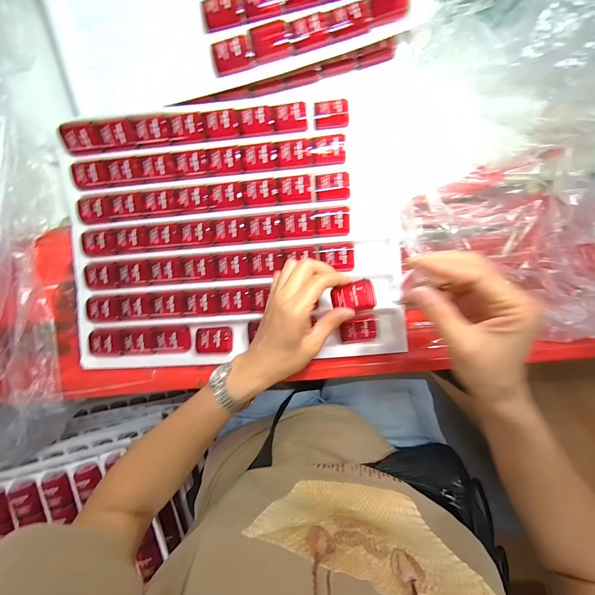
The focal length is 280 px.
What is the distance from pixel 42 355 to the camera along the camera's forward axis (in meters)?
0.36

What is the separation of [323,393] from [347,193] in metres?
0.30

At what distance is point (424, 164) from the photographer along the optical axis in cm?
37.6

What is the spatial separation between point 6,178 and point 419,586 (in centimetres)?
53.4

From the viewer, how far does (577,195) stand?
26.5 cm

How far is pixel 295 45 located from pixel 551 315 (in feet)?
1.30

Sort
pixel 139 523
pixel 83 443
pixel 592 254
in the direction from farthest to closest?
pixel 83 443 > pixel 592 254 > pixel 139 523

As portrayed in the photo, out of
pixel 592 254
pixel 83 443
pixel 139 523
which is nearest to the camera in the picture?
pixel 139 523

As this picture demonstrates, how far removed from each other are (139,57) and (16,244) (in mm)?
297

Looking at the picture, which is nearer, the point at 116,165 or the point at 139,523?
the point at 139,523

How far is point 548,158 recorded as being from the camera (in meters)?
0.29

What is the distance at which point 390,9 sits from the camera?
11.49 inches

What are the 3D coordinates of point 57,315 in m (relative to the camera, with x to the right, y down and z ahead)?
(-0.312, 0.023, 0.367)

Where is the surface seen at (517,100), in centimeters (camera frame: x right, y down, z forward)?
(24.6, -22.1, 31.7)

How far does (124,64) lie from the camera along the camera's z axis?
0.38 meters

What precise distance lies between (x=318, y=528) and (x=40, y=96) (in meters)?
0.61

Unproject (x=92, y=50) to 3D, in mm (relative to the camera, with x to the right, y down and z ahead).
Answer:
(-254, -305, 349)

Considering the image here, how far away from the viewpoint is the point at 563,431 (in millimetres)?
658

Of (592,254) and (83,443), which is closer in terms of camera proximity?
(592,254)

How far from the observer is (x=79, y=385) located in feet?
1.17

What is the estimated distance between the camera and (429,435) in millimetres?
388

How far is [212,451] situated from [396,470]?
24.1 centimetres

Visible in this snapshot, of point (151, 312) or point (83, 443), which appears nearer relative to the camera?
point (151, 312)
